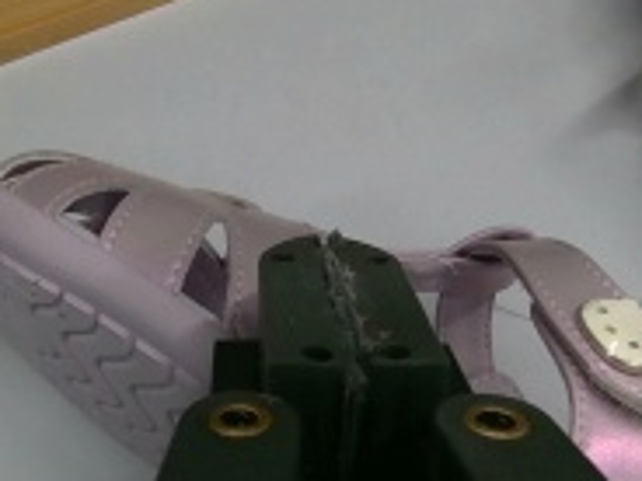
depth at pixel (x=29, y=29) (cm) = 24.0
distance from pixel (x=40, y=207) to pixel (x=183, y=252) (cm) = 2.7
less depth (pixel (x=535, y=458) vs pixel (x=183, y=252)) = pixel (x=535, y=458)
